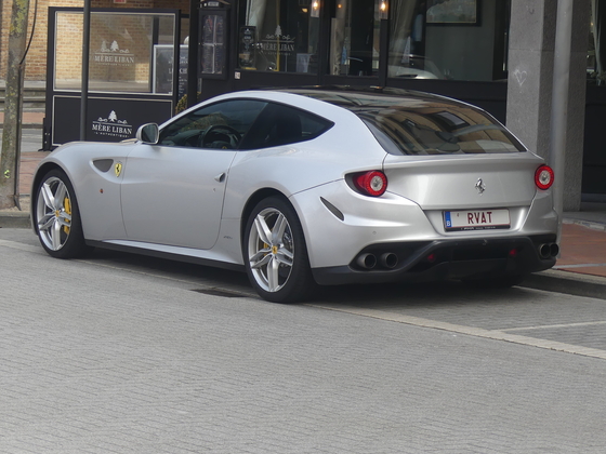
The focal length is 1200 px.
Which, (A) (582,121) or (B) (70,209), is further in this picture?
(A) (582,121)

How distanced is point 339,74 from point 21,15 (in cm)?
460

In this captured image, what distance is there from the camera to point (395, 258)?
303 inches

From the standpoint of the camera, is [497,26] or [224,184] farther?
[497,26]

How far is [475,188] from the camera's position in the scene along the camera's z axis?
7900 millimetres

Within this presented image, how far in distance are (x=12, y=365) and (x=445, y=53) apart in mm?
9769

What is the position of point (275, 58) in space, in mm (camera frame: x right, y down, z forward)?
(-370, -2254, 16042)

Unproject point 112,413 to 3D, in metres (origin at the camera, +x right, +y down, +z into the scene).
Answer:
(-0.84, 0.82, 5.25)

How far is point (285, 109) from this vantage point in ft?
28.0

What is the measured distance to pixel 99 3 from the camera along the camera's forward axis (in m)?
29.7

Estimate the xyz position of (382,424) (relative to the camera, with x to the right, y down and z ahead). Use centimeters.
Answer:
(34, 85, 519)

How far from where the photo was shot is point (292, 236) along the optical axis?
795 centimetres

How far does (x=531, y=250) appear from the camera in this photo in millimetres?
8175

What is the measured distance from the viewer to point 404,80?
15.0 m

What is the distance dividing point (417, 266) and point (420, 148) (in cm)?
78

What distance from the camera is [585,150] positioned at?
14.3 m

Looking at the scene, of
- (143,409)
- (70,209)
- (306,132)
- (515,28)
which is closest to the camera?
(143,409)

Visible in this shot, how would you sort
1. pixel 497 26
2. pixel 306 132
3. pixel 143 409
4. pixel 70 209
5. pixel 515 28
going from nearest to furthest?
pixel 143 409 → pixel 306 132 → pixel 70 209 → pixel 515 28 → pixel 497 26

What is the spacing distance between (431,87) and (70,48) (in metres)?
6.95

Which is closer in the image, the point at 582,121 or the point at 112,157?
the point at 112,157

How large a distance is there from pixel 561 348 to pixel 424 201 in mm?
1353

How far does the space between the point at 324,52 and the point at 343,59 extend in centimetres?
28

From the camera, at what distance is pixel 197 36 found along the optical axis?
57.9 feet
